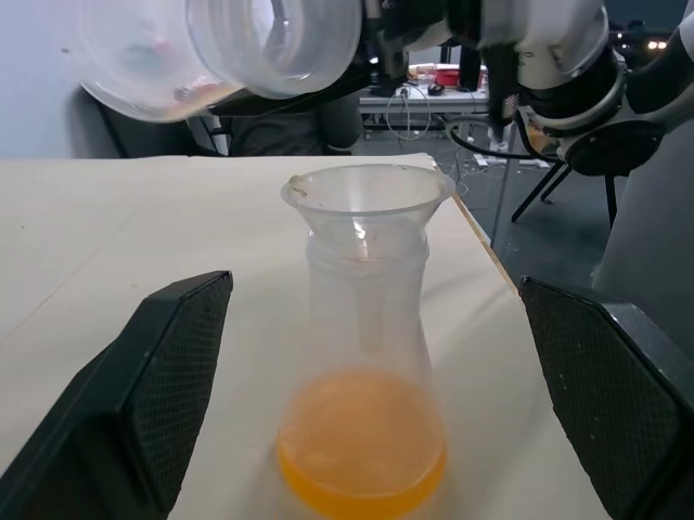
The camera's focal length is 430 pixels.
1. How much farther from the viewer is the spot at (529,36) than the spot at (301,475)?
37 millimeters
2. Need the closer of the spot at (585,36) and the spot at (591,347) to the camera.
the spot at (591,347)
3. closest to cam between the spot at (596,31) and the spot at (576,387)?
the spot at (576,387)
